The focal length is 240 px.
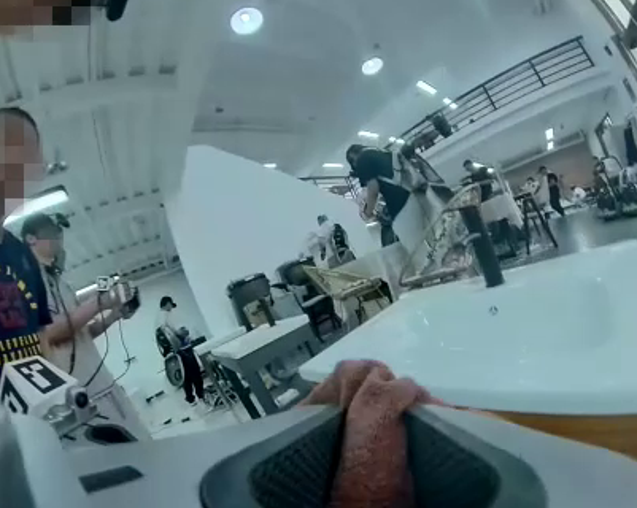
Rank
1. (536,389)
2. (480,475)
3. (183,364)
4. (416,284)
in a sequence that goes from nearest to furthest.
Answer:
(480,475), (536,389), (416,284), (183,364)

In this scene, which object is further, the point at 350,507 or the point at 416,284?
the point at 416,284

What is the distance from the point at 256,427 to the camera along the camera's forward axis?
7.0 centimetres

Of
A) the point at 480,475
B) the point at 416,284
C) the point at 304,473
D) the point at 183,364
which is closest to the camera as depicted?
the point at 480,475

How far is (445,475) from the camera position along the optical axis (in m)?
0.053

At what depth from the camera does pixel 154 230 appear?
14.125ft

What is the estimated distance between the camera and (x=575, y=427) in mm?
95

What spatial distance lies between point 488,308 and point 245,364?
97.6 centimetres

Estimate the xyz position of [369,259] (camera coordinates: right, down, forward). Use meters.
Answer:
(0.354, 0.035, 1.674)

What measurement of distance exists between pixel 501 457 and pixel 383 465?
53 mm

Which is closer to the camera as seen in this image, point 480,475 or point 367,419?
point 480,475

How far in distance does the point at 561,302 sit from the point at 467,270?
65.8 cm

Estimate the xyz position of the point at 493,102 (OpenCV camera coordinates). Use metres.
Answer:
(3.542, -3.515, 4.058)

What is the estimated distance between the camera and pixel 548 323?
214mm

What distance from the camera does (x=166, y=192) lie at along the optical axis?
10.713 feet

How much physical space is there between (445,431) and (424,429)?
0.011 m

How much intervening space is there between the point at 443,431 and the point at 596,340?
24.6 cm

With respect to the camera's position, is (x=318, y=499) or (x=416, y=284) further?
(x=416, y=284)

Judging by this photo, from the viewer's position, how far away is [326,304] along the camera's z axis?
2.819 m

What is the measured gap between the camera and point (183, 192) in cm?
351.3

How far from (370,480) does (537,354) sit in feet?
0.683

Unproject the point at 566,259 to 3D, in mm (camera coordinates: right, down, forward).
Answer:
(486, -10, 327)

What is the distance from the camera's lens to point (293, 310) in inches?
104.44
